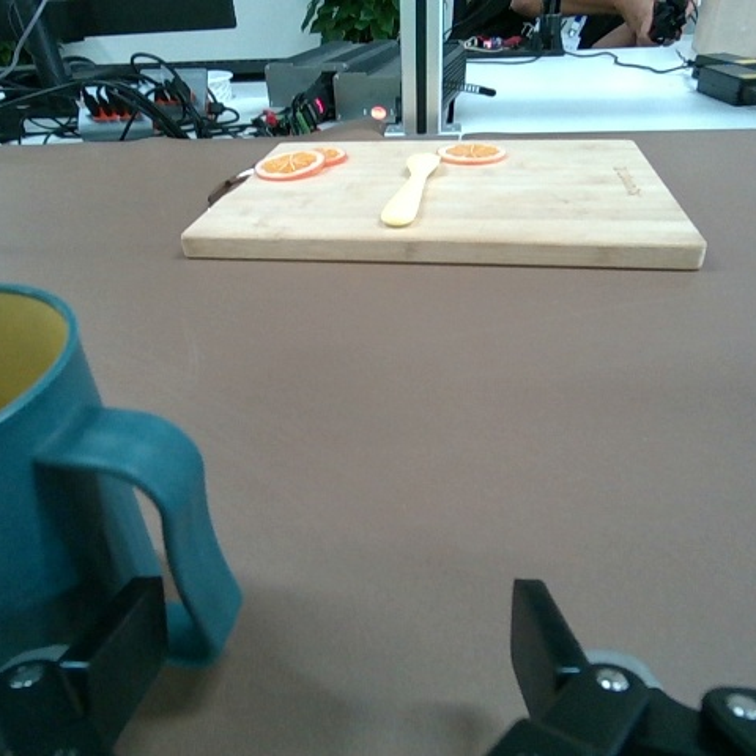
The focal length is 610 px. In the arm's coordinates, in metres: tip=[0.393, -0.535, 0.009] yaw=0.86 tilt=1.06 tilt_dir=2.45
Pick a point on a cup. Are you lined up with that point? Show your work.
Cup: pixel (5, 526)
Spot straight below the gripper: (343, 654)
Error right in the picture ≈ -0.060 m
Error up in the picture ≈ -0.018 m (measured parallel to the ground, though from here the point appears above the landing spot)
Picture right, in the arm's axes = (cos(yaw), sin(yaw)) = (cos(0.86), sin(0.86)) = (0.652, 0.758)
Picture up, in the arm's axes = (-sin(yaw), cos(yaw)) = (-0.758, 0.652)
Move = error right × picture right + error up × picture up = -0.060 × (0.652, 0.758) + (-0.018) × (-0.758, 0.652) = (-0.025, -0.057) m
New position = tip + move = (0.393, -0.535) + (-0.025, -0.057) = (0.368, -0.592) m
Length of the move = √((-0.025)² + (-0.057)²) = 0.062 m
Lined up (within 0.02 m)? 0.062 ≥ 0.02, so no
